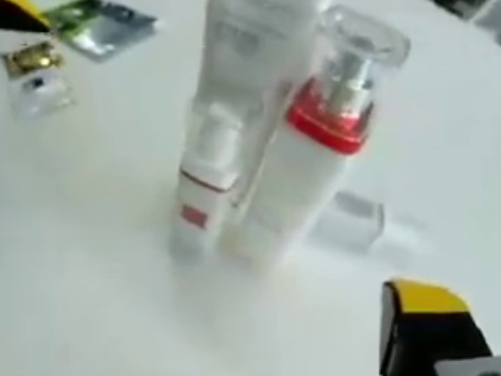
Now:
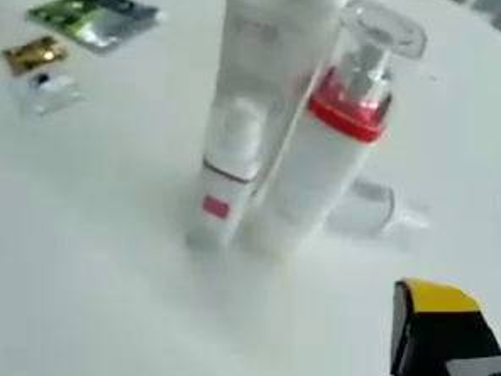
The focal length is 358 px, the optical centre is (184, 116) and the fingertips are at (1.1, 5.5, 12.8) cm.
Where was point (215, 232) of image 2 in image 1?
[197, 243]
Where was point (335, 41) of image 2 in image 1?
[314, 48]
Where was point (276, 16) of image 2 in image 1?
[256, 22]
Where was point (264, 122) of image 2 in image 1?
[240, 131]
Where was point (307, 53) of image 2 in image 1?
[287, 61]
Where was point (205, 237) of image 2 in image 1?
[189, 248]
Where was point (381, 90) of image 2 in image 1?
[363, 100]
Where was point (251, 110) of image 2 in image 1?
[227, 118]
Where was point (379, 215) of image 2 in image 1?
[369, 230]
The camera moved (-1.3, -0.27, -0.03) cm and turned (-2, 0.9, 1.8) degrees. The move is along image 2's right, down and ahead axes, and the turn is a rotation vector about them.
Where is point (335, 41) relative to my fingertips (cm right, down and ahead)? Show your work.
Match in image 1: (314, 48)
Lens distortion: too large to triangulate
Depth ~ 14.5 cm
Right of the camera ~ 6.6 cm
Down from the camera ~ -3.3 cm
Offset = (right, down, depth) - fingertips = (6.6, -3.3, 14.5) - (1.1, 5.5, 12.8) = (5.5, -8.8, 1.7) cm
Between the fingers? no
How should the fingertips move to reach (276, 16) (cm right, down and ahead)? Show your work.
Match in image 1: (256, 22)
Lens distortion: too large to triangulate
Depth ~ 15.2 cm
Right of the camera ~ 4.1 cm
Down from the camera ~ -4.5 cm
Offset = (right, down, depth) - fingertips = (4.1, -4.5, 15.2) - (1.1, 5.5, 12.8) = (3.0, -10.0, 2.4) cm
Between the fingers? no
